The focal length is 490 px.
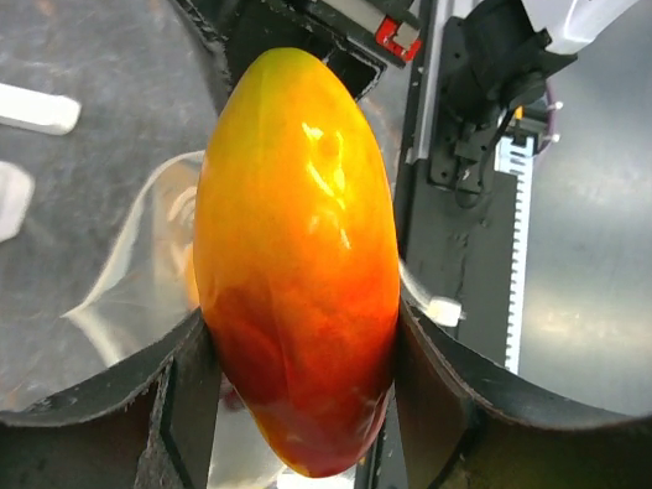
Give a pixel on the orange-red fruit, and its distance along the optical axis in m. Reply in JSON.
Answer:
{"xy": [298, 263], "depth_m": 0.101}

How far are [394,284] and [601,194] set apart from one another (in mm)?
516

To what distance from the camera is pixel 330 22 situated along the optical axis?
0.15 meters

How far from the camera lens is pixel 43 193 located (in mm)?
421

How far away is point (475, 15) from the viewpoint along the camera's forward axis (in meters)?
0.41

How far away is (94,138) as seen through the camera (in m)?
0.44

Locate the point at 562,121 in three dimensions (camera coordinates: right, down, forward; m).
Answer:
(0.267, -0.139, 0.554)

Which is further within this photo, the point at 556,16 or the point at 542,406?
the point at 556,16

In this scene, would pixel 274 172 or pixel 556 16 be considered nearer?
pixel 274 172

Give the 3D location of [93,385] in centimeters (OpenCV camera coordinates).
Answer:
(-4.1, 2.5, 8.3)

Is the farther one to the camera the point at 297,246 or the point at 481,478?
the point at 297,246

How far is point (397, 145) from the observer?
19.89 inches

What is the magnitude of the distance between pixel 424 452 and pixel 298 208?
0.195 feet

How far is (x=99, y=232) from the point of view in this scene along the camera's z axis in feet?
1.39

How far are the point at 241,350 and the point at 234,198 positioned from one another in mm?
38

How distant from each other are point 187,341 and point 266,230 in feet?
0.10

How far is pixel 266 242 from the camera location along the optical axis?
0.10m

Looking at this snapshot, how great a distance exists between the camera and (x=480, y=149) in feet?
1.68
